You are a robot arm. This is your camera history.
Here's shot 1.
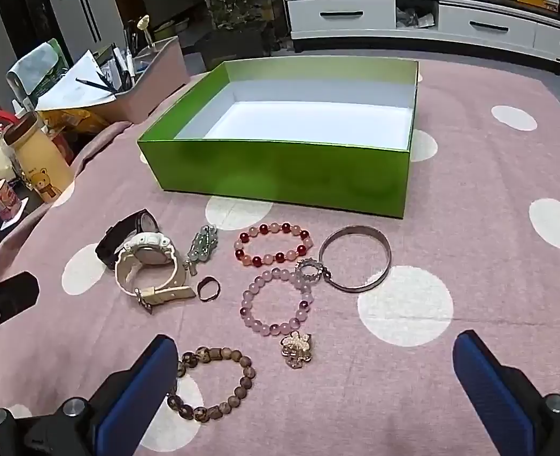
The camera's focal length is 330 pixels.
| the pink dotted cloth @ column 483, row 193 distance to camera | 28 cm. |
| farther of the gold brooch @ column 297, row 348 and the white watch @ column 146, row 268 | The white watch. |
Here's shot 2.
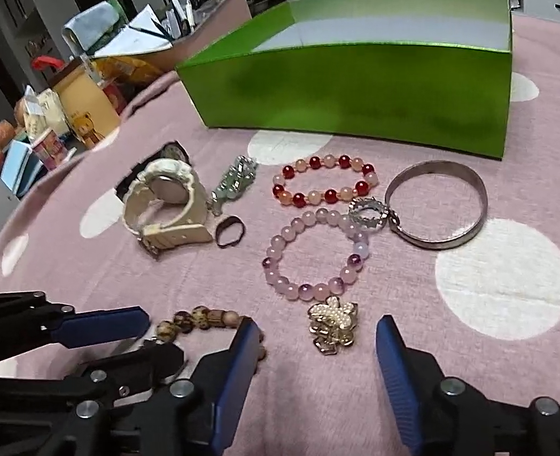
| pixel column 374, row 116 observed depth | 21 cm. |
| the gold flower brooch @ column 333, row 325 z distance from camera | 13 cm. |
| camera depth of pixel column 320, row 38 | 39 cm. |
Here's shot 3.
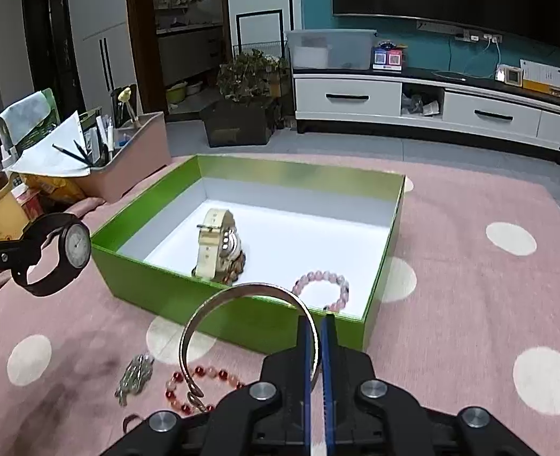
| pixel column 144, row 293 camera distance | 29 cm. |
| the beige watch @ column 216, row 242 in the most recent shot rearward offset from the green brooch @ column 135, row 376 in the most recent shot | 7 cm. |
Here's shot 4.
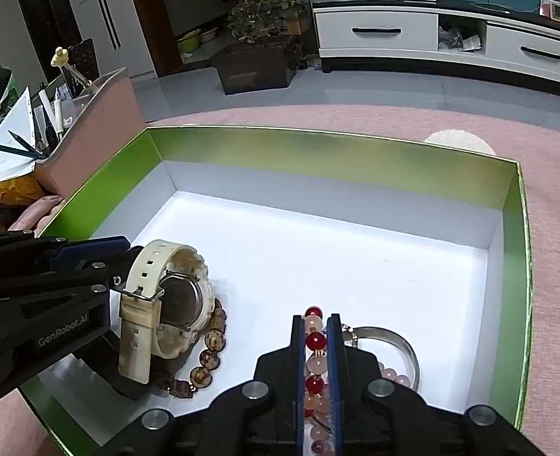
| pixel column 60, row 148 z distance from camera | 33 cm. |
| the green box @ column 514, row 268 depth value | 11 cm. |
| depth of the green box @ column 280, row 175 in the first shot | 29 cm. |
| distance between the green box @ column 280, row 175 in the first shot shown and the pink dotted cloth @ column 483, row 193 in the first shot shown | 20 cm. |
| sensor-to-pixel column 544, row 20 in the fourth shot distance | 98 cm. |
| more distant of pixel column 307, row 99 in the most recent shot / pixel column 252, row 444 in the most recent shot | Pixel column 307, row 99 in the most recent shot. |
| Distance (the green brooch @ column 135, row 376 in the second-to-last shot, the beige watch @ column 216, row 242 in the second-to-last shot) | 14 cm. |
